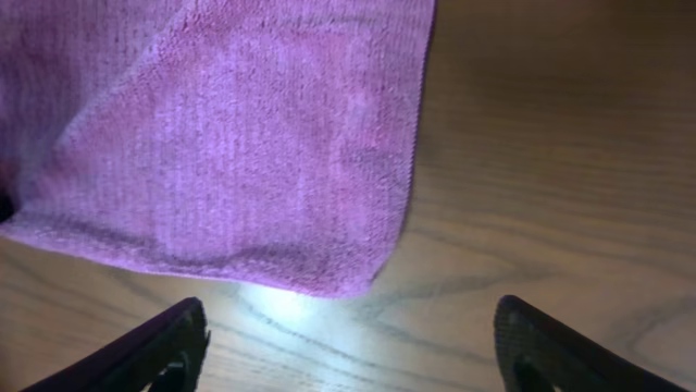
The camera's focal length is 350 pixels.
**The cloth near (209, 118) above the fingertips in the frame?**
yes

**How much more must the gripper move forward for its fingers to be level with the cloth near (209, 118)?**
15.0 cm

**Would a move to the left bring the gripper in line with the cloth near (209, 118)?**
yes

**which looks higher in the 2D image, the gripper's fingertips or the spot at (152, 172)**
the spot at (152, 172)

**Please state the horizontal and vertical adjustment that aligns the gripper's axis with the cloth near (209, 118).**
8.6 cm to the left, 2.3 cm up

